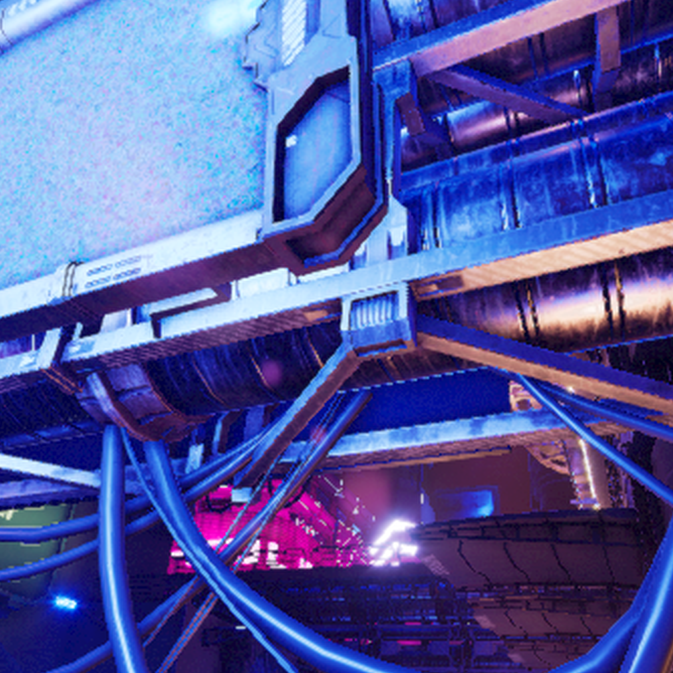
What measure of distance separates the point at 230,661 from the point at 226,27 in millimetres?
22281

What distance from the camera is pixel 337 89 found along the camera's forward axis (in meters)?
3.55

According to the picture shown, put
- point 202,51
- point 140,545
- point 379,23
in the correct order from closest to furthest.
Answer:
point 202,51, point 379,23, point 140,545

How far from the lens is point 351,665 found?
369cm

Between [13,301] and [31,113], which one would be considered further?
[31,113]

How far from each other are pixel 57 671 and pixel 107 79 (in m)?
4.77

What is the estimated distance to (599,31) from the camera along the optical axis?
5112 millimetres

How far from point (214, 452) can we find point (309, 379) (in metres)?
1.82

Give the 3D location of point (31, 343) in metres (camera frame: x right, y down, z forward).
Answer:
(-2.66, 0.08, 5.45)

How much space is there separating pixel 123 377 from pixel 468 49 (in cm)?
355

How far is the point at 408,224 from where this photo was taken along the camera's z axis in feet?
13.1

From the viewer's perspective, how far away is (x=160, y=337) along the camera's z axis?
4.28 metres

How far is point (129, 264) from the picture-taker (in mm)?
3549

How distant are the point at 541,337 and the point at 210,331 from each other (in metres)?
2.13

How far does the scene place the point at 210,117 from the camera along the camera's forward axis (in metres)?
4.03

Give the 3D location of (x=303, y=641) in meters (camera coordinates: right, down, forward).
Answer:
(-0.22, 1.95, 3.89)

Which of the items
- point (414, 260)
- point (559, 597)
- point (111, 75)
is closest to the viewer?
point (414, 260)

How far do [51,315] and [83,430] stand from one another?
2243mm

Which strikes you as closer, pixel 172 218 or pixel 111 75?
pixel 172 218

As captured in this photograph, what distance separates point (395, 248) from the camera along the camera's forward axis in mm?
3926

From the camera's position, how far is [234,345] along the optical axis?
4.76m

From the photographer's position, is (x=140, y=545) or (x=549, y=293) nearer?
(x=549, y=293)

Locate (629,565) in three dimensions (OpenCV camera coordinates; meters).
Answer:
(5.64, 4.49, 12.44)
